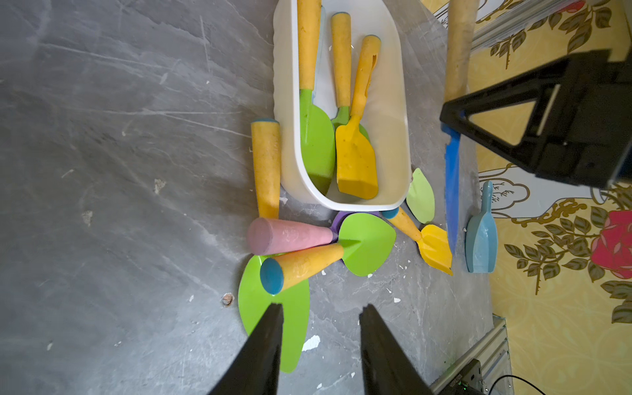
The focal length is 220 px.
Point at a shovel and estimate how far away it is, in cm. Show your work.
Pixel: (356, 177)
Opposite edges: (356, 196), (358, 60)
Size in the image = √((358 − 356)² + (196 − 60)²) = 136 px
True size ≈ 17.0 cm
Depth = focal length × true size ÷ size in the image = 220 × 17.0 ÷ 136 = 27.5 cm
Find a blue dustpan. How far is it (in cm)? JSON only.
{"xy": [481, 237], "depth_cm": 53.3}
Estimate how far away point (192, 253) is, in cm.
17.9
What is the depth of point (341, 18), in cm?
26.8
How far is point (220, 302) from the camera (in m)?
0.19
